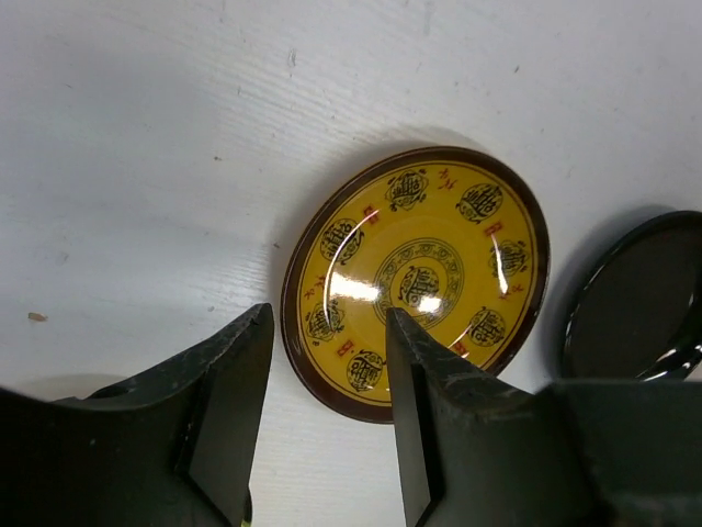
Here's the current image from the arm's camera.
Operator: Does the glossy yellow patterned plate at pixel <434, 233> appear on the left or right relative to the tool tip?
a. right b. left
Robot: a
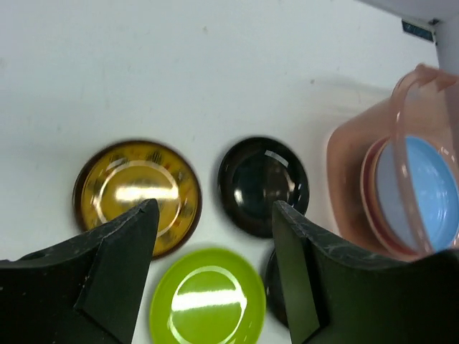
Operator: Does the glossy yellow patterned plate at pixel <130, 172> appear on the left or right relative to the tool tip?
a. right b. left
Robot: b
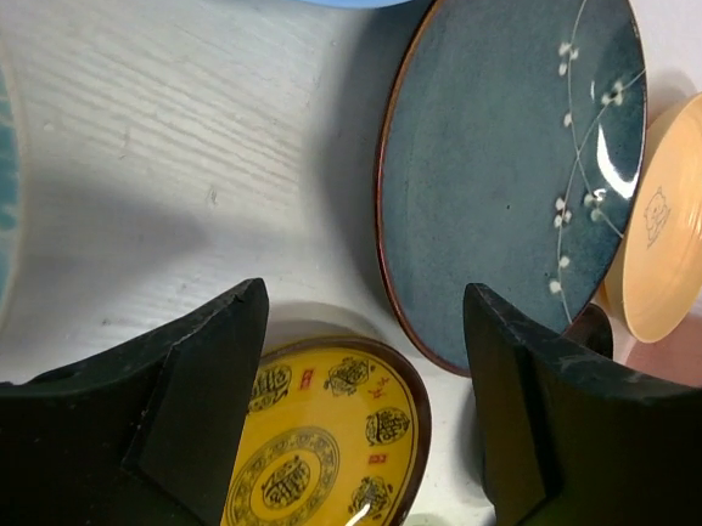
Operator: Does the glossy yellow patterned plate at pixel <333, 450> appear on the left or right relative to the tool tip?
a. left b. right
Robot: a
